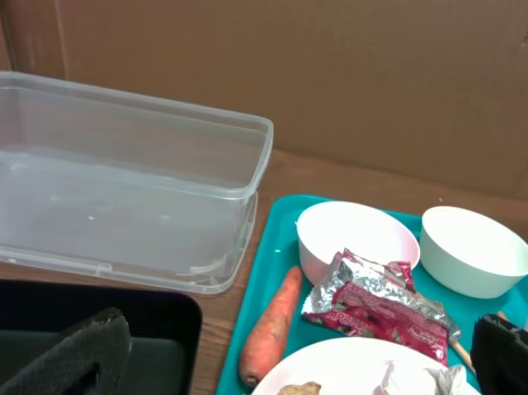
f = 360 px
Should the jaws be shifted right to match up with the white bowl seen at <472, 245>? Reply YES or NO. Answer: YES.
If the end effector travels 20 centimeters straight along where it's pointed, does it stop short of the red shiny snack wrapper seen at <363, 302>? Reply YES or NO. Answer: NO.
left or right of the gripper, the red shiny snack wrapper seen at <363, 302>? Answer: Right.
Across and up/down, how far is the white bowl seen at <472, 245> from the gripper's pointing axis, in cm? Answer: 20.0 centimeters to the right; 16.0 centimeters down.
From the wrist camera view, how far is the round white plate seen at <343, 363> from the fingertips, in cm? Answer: 18.7 centimeters.
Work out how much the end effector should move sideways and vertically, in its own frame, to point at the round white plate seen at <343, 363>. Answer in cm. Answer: 3.1 centimeters to the right; 14.7 centimeters down.
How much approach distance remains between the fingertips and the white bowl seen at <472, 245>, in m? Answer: 0.286 meters.
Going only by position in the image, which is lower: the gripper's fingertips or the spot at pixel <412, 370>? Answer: The spot at pixel <412, 370>.
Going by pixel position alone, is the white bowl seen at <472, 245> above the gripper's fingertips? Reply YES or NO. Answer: YES.
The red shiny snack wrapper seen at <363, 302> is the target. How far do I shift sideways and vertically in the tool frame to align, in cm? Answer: 4.7 centimeters to the right; 11.5 centimeters down.
